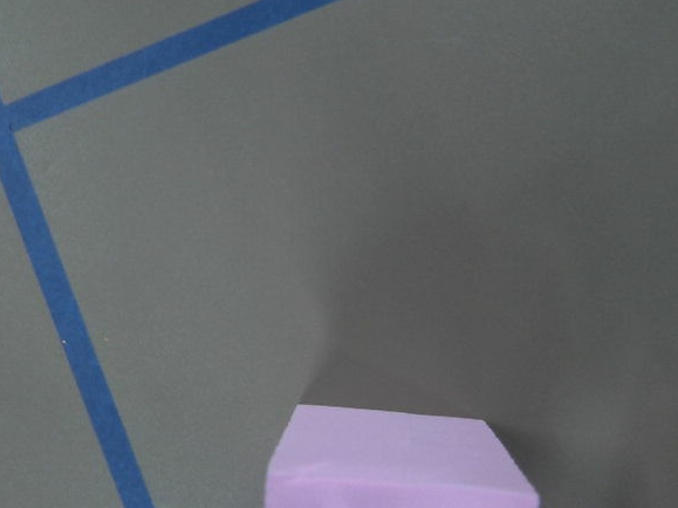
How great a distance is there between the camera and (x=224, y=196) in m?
0.188

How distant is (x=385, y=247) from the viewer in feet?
0.607

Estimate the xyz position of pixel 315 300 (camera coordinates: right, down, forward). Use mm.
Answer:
(-8, 16, 187)

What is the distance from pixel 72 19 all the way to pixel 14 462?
0.516 feet

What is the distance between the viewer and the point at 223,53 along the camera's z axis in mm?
189

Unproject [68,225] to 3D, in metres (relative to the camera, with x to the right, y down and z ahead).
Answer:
(-0.094, -0.010, 0.192)

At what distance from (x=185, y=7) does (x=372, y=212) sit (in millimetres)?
95

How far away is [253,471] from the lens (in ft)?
0.617

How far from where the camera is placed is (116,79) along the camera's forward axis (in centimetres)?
19.1

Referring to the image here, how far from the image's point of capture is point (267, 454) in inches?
7.39

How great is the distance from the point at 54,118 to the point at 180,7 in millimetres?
58

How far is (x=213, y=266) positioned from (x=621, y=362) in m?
0.142

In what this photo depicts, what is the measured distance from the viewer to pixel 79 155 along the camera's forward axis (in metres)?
0.191

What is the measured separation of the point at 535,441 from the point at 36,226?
188mm

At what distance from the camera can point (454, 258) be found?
0.184 m

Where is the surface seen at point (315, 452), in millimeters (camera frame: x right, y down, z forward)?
(-6, 53, 143)

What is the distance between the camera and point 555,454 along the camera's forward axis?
0.596 ft

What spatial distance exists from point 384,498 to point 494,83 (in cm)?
13.5
